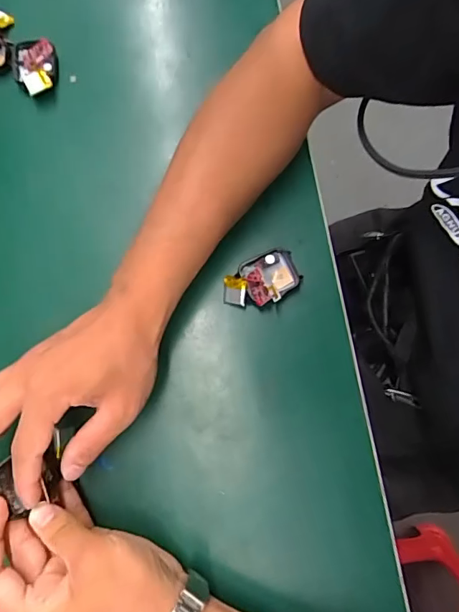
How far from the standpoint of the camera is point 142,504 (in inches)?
12.99

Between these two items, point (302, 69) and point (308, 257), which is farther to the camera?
point (308, 257)

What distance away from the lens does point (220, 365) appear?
35.8cm

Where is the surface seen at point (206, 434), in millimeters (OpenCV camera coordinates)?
(-18, 98, 344)

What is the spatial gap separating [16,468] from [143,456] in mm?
93

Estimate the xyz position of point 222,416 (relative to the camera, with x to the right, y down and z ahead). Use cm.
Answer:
(-0.5, 8.5, 34.8)

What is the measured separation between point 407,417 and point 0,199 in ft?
1.374

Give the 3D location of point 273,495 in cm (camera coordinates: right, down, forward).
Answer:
(3.3, 14.3, 34.1)

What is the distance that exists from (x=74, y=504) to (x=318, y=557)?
179 mm

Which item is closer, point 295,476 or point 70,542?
point 70,542

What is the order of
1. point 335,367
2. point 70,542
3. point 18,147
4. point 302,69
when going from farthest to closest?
point 18,147
point 335,367
point 302,69
point 70,542

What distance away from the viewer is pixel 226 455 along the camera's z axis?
34.3 cm

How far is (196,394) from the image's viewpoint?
35.1 cm

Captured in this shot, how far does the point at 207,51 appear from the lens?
42.2cm

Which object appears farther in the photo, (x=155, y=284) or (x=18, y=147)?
(x=18, y=147)

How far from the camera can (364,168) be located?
114.3 centimetres

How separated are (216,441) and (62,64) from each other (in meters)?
0.360

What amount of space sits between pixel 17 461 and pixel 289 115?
0.958 ft

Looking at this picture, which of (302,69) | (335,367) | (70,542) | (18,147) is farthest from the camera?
(18,147)

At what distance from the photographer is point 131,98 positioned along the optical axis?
1.337 feet

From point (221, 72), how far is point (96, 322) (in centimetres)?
27.4

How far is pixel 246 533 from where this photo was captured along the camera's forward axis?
0.332 m

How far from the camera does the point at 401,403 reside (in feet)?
1.426
